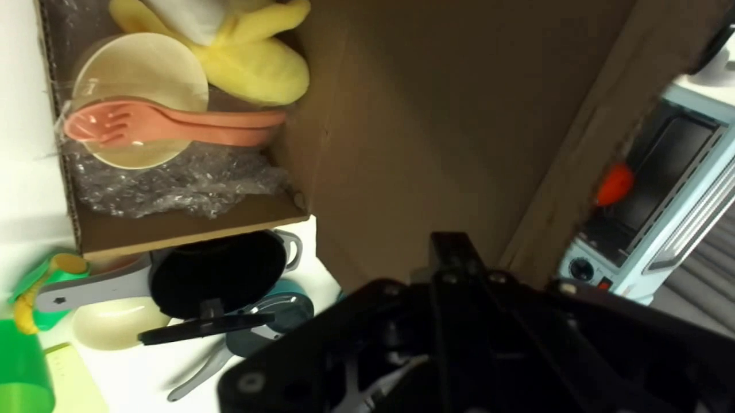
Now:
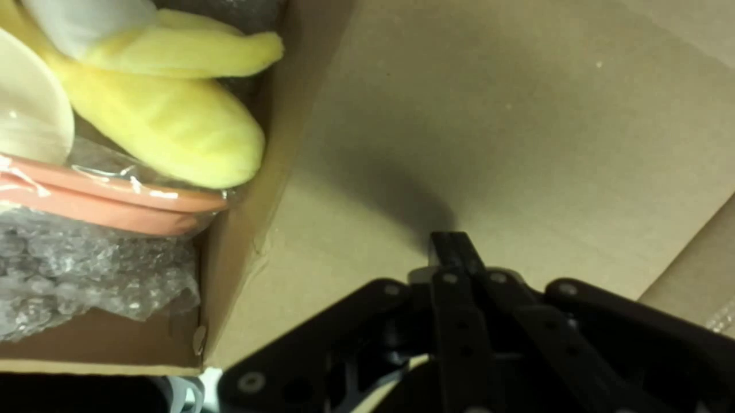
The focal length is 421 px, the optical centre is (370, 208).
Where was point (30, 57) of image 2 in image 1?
[186, 51]
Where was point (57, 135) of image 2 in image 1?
[200, 94]
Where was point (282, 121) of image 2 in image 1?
[321, 50]
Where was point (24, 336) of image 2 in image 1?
[217, 217]
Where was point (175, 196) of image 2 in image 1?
[264, 116]
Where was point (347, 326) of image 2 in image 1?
on the gripper
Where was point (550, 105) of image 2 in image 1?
out of view
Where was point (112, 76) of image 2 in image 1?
[229, 49]
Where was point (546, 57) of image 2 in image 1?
out of view
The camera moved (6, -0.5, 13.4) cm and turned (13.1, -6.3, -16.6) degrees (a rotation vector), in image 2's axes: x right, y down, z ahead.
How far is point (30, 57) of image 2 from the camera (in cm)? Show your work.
Match in image 1: (186, 51)
Lens distortion: small
Corrected for the turn = (186, 51) rotated by (-13.1, 6.3, 16.6) degrees = (282, 122)
Shift in x = 282 - 30 = 252 px
Pixels from centre = 282 - 370 = -88 px
Depth = (focal length * move right - pixels from centre * move ahead) / shift = (421 * 6 - (-88) * 13.4) / 252 = (2526 - (-1179.2)) / 252 = 3705.2 / 252 = 14.7 cm
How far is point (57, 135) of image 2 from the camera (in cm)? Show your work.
Match in image 1: (200, 94)
Lens distortion: small
Corrected for the turn = (200, 94) rotated by (-13.1, 6.3, 16.6) degrees = (280, 160)
Shift in x = 280 - 57 = 223 px
Pixels from centre = 280 - 370 = -90 px
Depth = (focal length * move right - pixels from centre * move ahead) / shift = (421 * 6 - (-90) * 13.4) / 223 = (2526 - (-1206)) / 223 = 3732 / 223 = 16.7 cm
